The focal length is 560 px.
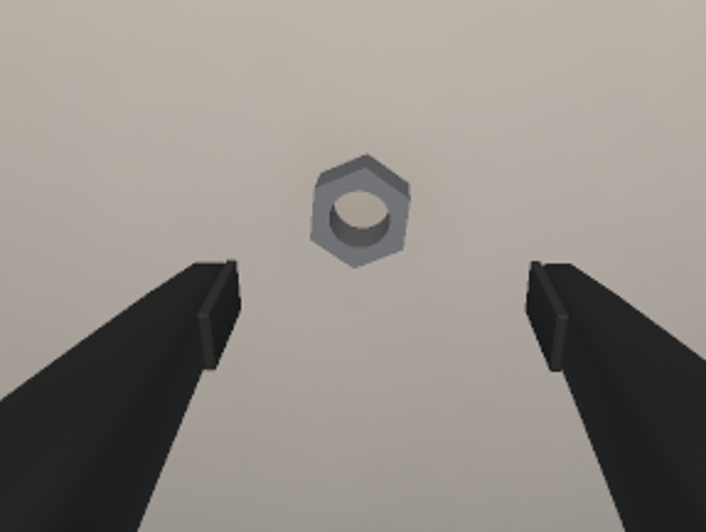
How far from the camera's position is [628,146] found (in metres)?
0.226

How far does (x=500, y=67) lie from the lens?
215 millimetres

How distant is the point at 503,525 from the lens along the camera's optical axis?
0.327 metres

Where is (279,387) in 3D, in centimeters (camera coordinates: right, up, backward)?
(-3.5, -5.8, -29.4)

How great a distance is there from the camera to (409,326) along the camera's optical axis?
273 millimetres

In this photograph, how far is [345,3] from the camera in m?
0.208

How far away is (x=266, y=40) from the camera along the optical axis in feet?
0.711

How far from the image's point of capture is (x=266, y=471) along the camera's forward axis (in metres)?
0.319

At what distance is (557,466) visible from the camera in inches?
12.06

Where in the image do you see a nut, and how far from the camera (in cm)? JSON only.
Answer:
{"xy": [360, 237], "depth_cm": 24.2}
